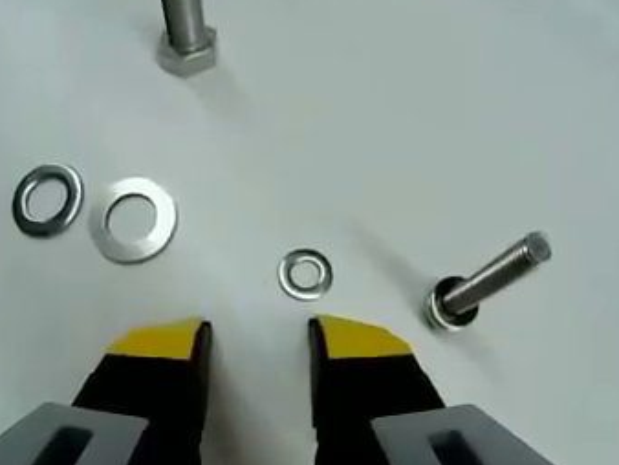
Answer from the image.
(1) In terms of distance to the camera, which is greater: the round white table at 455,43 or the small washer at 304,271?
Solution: The round white table.
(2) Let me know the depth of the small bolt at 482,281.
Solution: 10.7 centimeters.
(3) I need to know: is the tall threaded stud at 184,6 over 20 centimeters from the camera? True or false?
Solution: False.
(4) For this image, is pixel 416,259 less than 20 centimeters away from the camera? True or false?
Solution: True.
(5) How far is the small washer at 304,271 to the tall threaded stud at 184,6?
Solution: 12.6 centimeters.
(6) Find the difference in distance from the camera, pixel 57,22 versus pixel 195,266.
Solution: 4.7 centimeters.
